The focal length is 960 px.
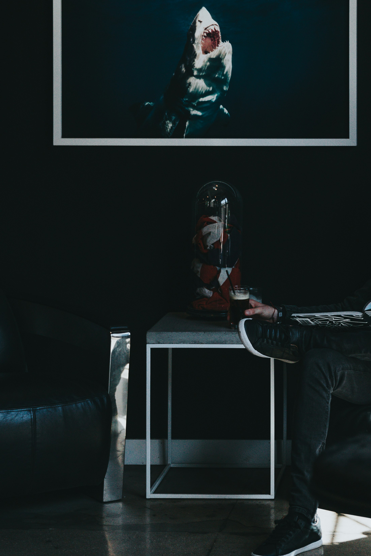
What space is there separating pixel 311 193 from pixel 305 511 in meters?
1.53

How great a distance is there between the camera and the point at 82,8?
4.13m

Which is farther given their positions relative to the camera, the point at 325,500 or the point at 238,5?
the point at 238,5

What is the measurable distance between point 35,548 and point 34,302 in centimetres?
112

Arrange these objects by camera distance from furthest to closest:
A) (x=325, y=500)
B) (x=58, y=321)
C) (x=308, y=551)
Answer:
(x=58, y=321) > (x=308, y=551) > (x=325, y=500)

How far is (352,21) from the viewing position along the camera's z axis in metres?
4.05

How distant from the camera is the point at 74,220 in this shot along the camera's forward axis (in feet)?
13.9

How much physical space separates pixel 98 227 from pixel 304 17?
1.28 m

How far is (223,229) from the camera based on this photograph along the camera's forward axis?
3.88m

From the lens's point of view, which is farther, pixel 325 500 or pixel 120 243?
pixel 120 243

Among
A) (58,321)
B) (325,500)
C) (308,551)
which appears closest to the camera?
(325,500)

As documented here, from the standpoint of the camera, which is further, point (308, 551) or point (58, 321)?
point (58, 321)

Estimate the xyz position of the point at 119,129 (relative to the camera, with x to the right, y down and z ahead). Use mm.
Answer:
(-288, -649, 4167)

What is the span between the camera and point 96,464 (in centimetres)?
357

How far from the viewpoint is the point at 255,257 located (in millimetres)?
4201

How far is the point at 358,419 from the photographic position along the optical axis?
10.8 ft

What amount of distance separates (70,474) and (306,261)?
4.61 feet

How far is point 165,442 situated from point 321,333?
123 cm

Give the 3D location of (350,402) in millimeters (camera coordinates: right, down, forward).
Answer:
(576, 435, 3344)

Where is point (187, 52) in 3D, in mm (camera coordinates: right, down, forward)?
(7, -978, 4109)

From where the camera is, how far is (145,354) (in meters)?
4.26

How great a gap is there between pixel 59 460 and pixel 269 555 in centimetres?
86

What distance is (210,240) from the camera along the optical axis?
387cm
